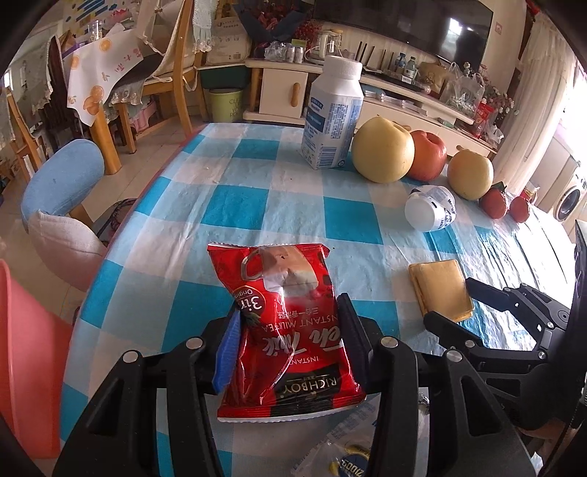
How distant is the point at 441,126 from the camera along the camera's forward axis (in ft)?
3.458

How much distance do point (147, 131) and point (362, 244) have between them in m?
1.630

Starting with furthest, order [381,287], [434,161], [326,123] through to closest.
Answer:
1. [434,161]
2. [326,123]
3. [381,287]

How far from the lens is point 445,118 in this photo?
1.047 meters

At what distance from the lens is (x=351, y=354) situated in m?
0.087

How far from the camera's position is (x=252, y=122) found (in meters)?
1.213

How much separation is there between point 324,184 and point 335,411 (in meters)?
0.213

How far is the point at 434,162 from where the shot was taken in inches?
9.52

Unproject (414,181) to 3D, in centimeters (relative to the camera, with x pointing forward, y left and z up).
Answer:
(27.5, -16.6, 8.4)

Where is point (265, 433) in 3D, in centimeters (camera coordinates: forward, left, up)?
(9.6, 1.7, -11.1)

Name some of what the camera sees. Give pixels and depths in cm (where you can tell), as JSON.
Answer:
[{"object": "blue chair", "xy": [62, 180]}, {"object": "checked tablecloth", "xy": [257, 206], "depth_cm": 20.8}, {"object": "pink bucket", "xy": [26, 349]}, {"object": "red instant milk tea packet", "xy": [286, 330], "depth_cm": 10.4}]

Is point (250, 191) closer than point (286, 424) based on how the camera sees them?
No

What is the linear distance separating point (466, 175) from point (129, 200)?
0.691 meters

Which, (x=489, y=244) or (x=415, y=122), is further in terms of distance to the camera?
(x=415, y=122)

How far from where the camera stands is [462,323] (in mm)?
152

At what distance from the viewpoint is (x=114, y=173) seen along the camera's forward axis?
907 millimetres

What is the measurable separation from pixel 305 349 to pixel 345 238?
116 mm

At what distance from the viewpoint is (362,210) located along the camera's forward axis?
0.731ft
